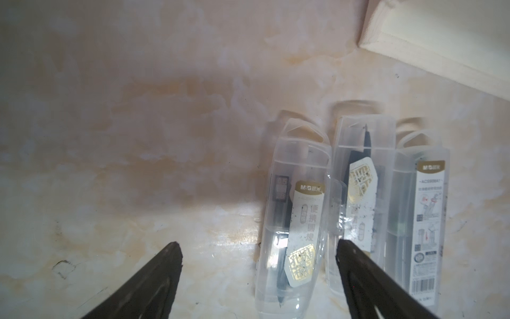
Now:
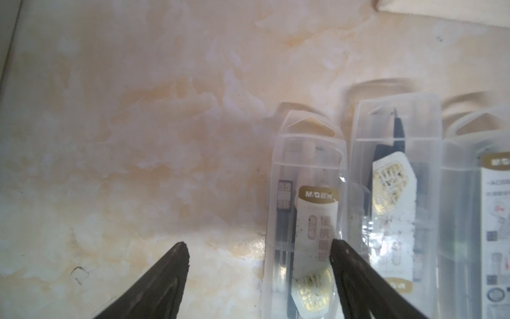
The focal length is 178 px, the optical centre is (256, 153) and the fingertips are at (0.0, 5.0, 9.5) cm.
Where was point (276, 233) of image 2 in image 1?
[273, 220]
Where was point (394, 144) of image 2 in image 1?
[364, 151]
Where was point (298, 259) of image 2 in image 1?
[291, 239]
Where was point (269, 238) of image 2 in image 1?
[266, 224]
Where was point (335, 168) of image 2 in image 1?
[323, 167]
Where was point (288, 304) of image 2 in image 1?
[279, 277]
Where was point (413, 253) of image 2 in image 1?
[372, 231]
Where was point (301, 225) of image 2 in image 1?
[295, 212]
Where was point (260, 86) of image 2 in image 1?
[265, 94]
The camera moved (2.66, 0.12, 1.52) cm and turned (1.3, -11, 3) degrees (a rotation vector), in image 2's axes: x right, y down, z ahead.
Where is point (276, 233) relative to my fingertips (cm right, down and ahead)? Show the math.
Match in image 1: (273, 220)
Lens distortion: small
Without the rotation = (273, 220) rotated by (-1.3, 11, -3) degrees = (313, 226)
Disparity in x = 313 - 276 = 37 px
Pixels from centre = 313 - 256 = 57 px
Depth = (focal length · move right - pixels from centre · move ahead) / disparity = (178 · 2.66 - 57 · 1.52) / 37 = (473.48 - 86.64) / 37 = 386.84 / 37 = 10.5 cm
Right of the camera ≈ 1.2 cm
Down from the camera ≈ 4.4 cm
From the fingertips = (right, down, depth) - fingertips = (1.2, 4.4, 10.5) - (0.0, 5.0, 9.5) = (1.2, -0.6, 1.0) cm
Between the fingers? maybe
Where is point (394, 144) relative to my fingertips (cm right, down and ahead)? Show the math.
Match in image 1: (364, 151)
Lens distortion: small
Without the rotation = (364, 151) rotated by (-1.3, 11, -3) degrees = (417, 148)
Disparity in x = 417 - 394 = 23 px
Pixels from centre = 417 - 256 = 161 px
Depth = (focal length · move right - pixels from centre · move ahead) / disparity = (178 · 2.66 - 161 · 1.52) / 23 = (473.48 - 244.72) / 23 = 228.76 / 23 = 9.9 cm
Right of the camera = (x - centre x) · depth / focal length = (394 - 256) · 9.9 / 178 = 7.7 cm
Down from the camera = (y - centre y) · depth / focal length = (144 - 153) · 9.9 / 178 = -0.5 cm
From the fingertips = (right, down, depth) - fingertips = (7.7, -0.5, 9.9) - (0.0, 5.0, 9.5) = (7.7, -5.5, 0.4) cm
Between the fingers? no
